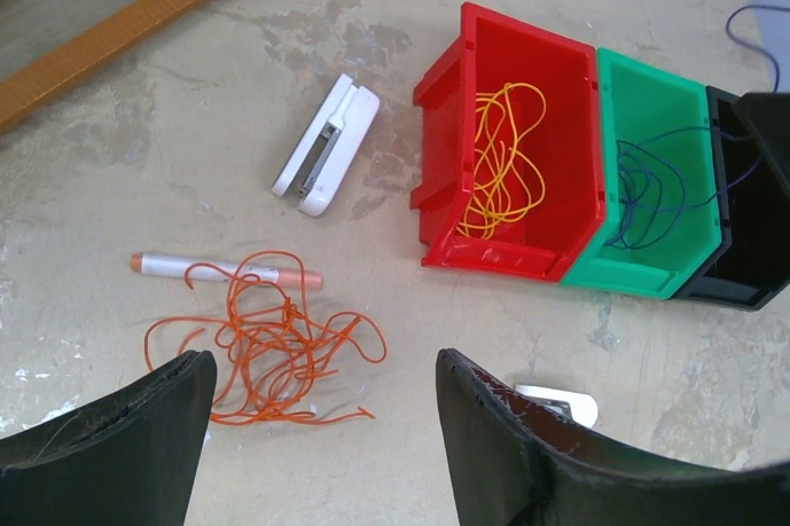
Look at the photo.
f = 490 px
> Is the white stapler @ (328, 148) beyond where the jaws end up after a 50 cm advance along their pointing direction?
Nope.
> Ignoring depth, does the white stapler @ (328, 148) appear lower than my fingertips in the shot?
Nope.
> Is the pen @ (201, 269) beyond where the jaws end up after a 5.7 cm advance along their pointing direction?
Yep.
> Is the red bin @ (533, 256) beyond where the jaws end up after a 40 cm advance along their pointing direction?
Nope.
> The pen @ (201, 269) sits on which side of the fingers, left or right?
Left.
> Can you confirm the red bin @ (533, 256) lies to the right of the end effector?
Yep.
